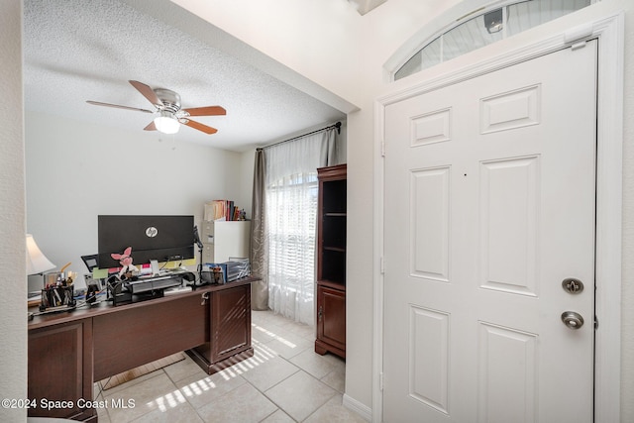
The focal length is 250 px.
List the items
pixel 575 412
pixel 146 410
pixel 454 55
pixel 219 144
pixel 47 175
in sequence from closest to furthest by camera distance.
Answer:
pixel 575 412 < pixel 454 55 < pixel 146 410 < pixel 47 175 < pixel 219 144

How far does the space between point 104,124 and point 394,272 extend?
12.7 ft

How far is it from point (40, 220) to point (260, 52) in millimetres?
3401

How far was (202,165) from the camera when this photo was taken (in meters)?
4.14

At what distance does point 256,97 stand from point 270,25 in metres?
1.33

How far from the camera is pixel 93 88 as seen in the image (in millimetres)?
2303

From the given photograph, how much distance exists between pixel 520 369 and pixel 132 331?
248 centimetres

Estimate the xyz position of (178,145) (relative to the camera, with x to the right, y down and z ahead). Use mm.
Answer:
(-2117, -1017, 3887)

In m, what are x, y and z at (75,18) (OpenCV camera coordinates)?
(-1.43, -1.14, 1.50)

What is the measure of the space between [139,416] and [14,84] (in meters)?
2.06

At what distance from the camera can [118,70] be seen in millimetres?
2016

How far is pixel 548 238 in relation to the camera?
1102mm

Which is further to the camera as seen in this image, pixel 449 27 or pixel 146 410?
pixel 146 410

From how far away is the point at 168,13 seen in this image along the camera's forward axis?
3.19 ft

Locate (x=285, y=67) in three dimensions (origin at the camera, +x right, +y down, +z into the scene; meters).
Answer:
(-0.16, -0.74, 1.31)

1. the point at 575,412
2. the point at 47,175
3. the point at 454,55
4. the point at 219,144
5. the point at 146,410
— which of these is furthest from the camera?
the point at 219,144

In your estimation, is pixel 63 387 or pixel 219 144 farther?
pixel 219 144

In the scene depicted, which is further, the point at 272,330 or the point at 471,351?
the point at 272,330

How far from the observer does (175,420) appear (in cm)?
170

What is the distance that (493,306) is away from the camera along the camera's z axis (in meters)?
1.22

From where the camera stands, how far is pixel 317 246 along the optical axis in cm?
274

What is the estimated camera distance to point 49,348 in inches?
60.3

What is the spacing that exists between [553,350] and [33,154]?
4652mm
